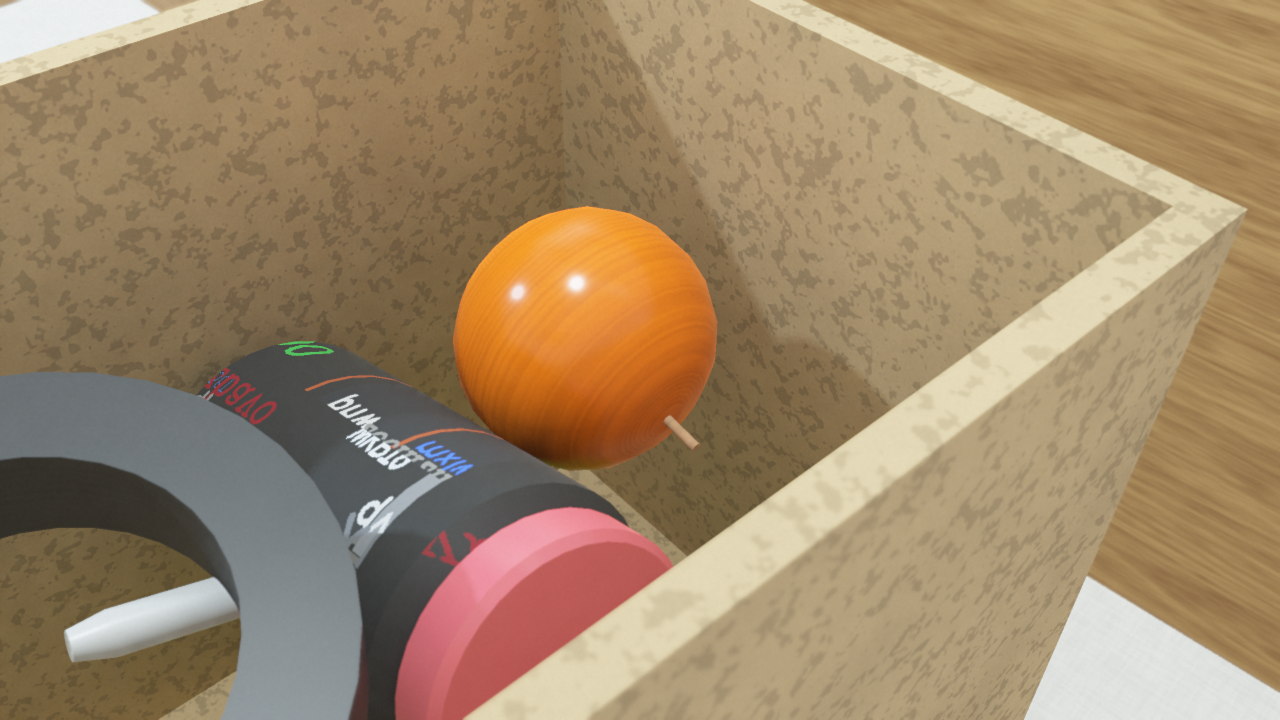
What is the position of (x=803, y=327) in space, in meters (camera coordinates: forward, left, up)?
(0.315, -0.044, 0.009)

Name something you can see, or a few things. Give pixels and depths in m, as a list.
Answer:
- plug (150, 621): 0.211 m

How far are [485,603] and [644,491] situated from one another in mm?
216

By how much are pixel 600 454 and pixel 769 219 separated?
3.05 inches

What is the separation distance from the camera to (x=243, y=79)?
0.28 metres

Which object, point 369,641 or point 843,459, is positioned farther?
point 369,641

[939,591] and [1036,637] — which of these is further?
[1036,637]

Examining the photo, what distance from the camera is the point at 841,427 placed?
32.2 centimetres

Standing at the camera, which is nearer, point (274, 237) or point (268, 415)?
point (268, 415)

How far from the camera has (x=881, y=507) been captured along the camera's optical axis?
16.8 cm

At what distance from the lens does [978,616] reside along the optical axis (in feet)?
0.78

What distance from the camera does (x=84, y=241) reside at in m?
0.27

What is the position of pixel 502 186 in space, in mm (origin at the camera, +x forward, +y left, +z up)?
(356, 41, 52)

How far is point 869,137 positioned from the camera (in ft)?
0.87

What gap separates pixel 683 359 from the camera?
273 millimetres

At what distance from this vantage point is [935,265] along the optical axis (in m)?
0.27

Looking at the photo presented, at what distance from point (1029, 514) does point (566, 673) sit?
11.6 centimetres

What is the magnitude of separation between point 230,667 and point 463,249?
0.16 m
